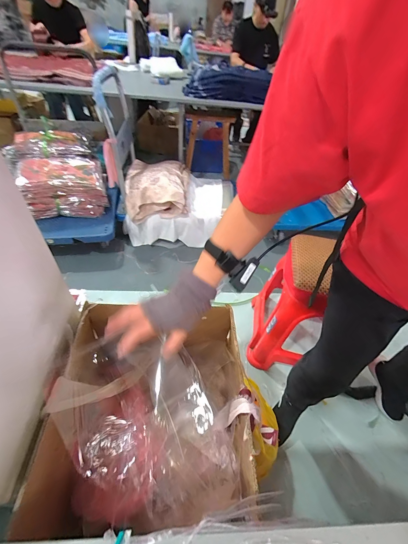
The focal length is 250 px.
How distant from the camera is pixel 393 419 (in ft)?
3.28

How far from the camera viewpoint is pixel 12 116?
6.243 feet

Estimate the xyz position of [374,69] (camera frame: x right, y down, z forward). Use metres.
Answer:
(0.115, -0.136, 0.167)

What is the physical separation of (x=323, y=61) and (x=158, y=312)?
0.38 meters

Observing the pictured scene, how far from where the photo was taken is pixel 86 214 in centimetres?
140.8

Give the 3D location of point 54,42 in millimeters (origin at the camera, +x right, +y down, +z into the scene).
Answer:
(-977, -1494, 1619)

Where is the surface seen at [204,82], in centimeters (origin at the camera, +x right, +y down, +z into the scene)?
(0.5, -118.5, 155.6)

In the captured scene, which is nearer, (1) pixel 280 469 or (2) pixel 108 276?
(1) pixel 280 469

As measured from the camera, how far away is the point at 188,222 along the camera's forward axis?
5.035 ft

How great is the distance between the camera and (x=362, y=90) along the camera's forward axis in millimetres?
178

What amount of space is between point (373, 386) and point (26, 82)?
2.34 m

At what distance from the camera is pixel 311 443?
3.058 feet

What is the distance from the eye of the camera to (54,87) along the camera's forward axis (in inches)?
56.40

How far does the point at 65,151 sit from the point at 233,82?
1.15 m

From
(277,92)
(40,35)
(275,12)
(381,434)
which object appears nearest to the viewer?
(277,92)

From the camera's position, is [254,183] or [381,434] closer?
[254,183]

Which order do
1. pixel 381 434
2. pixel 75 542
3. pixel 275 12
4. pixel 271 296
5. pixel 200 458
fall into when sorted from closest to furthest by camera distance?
pixel 75 542 < pixel 200 458 < pixel 381 434 < pixel 271 296 < pixel 275 12

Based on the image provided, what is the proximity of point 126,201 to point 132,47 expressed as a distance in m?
1.75

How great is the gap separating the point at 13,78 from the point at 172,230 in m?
1.19

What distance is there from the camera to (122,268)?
1439mm

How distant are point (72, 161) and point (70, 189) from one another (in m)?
0.21

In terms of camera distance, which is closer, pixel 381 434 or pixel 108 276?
pixel 381 434

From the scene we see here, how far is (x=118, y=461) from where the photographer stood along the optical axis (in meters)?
0.43
